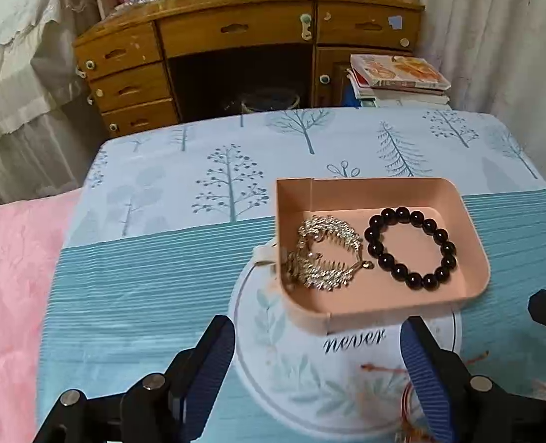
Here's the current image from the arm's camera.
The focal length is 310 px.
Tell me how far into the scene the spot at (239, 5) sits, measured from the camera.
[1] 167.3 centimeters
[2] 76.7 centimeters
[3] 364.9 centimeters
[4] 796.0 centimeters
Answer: 2
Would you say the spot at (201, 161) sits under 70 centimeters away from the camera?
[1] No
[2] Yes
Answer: 2
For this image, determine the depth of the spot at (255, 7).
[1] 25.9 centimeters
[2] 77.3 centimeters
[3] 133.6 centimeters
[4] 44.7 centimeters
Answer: 2
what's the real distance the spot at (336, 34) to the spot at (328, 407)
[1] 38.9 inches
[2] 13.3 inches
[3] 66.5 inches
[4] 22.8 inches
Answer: 1
